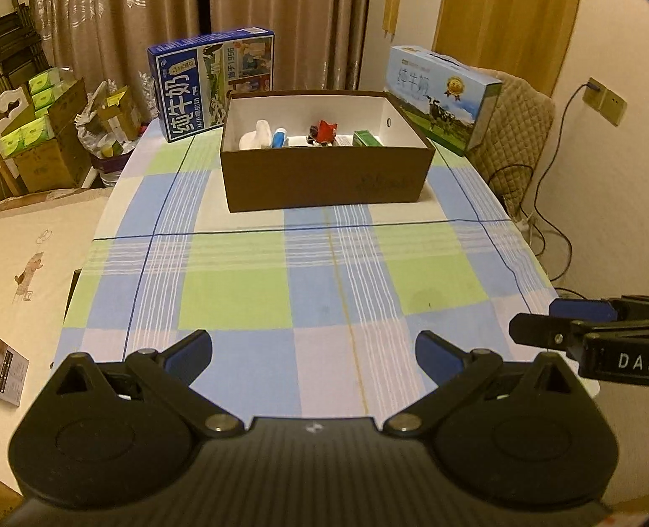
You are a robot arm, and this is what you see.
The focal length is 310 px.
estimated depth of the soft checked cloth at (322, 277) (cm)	43.6
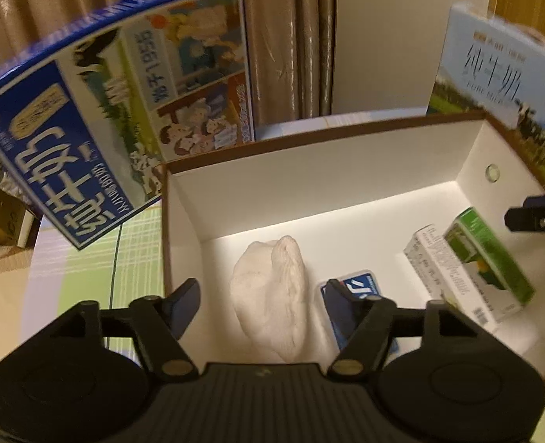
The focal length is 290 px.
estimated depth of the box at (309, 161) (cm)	24.7
